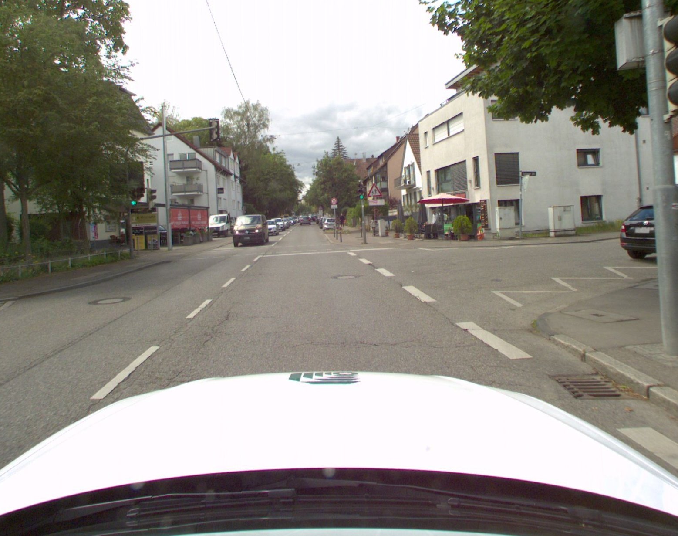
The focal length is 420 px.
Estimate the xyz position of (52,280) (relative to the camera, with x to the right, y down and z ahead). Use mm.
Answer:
(-8102, 344, 11632)

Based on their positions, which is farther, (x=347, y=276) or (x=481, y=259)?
(x=481, y=259)

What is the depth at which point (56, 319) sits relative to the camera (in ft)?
23.3

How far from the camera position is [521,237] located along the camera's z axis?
66.2 feet

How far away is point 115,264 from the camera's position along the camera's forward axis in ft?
52.9

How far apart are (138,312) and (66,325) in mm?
1157

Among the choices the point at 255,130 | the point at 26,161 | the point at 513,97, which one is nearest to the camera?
the point at 513,97

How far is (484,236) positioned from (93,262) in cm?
1838

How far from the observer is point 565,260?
11830mm

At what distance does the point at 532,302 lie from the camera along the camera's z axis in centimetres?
729

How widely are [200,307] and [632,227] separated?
10.4m

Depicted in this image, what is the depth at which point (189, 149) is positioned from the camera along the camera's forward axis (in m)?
47.3

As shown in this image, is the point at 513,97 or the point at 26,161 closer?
the point at 513,97

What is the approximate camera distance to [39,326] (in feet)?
21.4

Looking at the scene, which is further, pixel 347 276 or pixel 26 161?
pixel 26 161

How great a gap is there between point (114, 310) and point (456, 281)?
22.7ft

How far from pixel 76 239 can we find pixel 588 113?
29965 millimetres

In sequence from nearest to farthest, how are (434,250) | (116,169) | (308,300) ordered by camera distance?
(308,300), (116,169), (434,250)

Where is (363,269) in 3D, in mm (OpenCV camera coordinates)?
(660, -8, 12066)

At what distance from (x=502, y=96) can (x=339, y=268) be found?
6.90 m

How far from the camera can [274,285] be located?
32.5 feet

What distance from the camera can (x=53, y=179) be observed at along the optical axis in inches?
513

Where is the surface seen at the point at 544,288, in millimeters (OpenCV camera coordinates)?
(3949, 343, 8500)
